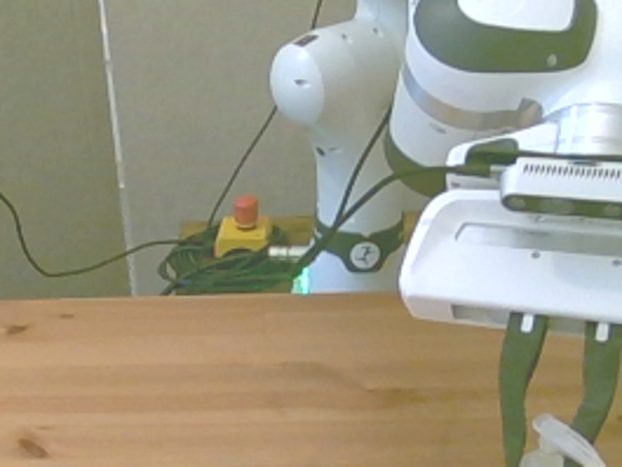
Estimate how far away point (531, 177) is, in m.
0.55
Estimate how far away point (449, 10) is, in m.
0.56
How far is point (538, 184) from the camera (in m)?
0.55
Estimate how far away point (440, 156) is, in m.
0.63
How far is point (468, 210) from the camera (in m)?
0.57
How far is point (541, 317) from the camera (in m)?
0.53
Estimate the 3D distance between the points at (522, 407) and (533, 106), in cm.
19.4
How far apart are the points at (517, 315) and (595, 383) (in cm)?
6.0
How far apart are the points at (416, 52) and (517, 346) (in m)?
0.20
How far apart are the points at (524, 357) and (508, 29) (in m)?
0.20
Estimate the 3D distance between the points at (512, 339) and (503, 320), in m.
0.01
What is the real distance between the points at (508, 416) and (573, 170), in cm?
14.8
